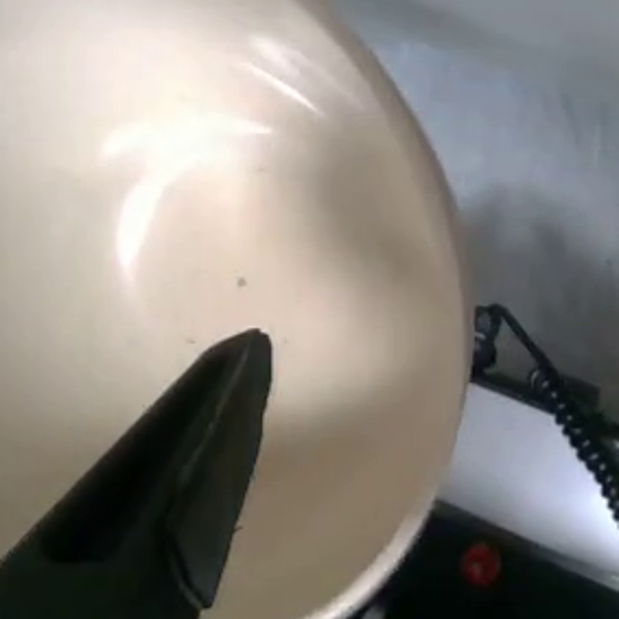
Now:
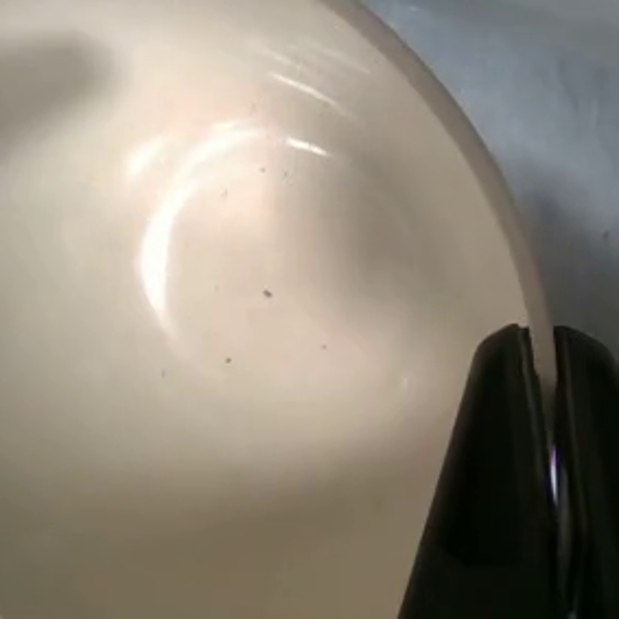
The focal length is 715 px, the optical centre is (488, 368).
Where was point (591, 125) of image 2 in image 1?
[595, 156]
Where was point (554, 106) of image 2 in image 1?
[558, 138]
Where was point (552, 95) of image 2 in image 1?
[556, 127]
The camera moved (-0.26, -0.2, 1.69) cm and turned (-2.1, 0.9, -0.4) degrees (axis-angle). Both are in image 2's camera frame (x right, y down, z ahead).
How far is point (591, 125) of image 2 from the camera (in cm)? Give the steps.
Match in image 1: (595, 156)
Lens distortion: small
Corrected for the turn = (595, 156) rotated by (2.1, -0.9, 0.4) degrees = (586, 128)
Disparity in x = 586 - 591 = -5 px, too small to triangulate
Depth by eye ≈ 70.3 cm
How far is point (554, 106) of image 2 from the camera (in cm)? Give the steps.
Match in image 1: (558, 138)
Lens distortion: small
Corrected for the turn = (558, 138) rotated by (2.1, -0.9, 0.4) degrees = (549, 110)
Disparity in x = 549 - 554 = -5 px, too small to triangulate
Depth by eye ≈ 70.7 cm
